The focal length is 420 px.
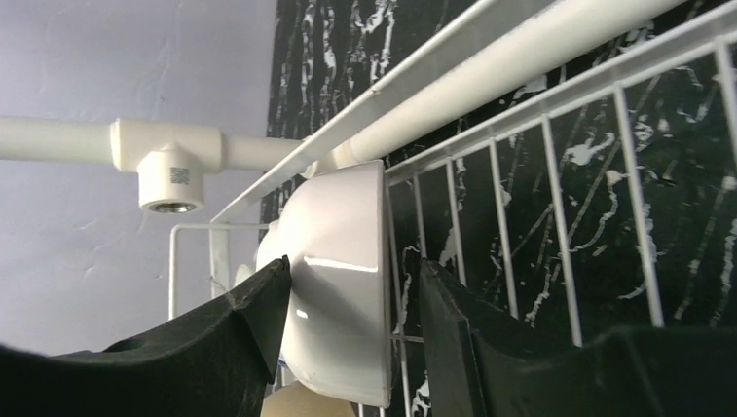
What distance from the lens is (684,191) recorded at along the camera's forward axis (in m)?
0.151

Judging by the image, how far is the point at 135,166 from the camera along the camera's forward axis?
0.855 feet

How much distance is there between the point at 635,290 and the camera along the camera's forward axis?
165mm

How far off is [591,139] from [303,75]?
1.131 ft

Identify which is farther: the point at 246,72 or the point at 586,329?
the point at 246,72

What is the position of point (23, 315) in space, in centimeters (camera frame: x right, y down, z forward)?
(-42.1, 13.1, 51.3)

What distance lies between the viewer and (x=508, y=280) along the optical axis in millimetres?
218

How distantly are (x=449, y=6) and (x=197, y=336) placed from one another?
0.250 m

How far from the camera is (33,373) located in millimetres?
40

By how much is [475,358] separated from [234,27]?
0.572 metres

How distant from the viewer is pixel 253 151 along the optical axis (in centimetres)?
29.6

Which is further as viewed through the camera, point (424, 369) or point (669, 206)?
point (424, 369)

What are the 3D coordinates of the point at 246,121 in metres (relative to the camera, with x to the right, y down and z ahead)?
(-0.166, -0.119, 0.583)

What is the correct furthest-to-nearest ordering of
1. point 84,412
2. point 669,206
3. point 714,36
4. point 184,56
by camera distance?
point 184,56 → point 669,206 → point 714,36 → point 84,412

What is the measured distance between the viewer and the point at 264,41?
1.867ft

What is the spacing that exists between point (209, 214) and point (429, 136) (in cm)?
41.6

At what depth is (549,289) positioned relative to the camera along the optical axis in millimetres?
199

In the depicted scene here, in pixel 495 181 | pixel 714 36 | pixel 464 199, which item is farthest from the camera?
pixel 464 199

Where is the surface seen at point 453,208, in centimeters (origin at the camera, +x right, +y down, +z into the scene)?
(5.2, 0.0, 25.7)

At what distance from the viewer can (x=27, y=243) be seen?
1.632ft

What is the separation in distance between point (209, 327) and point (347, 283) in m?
0.065

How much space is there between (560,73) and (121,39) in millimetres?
494

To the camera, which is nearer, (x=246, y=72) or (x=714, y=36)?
(x=714, y=36)
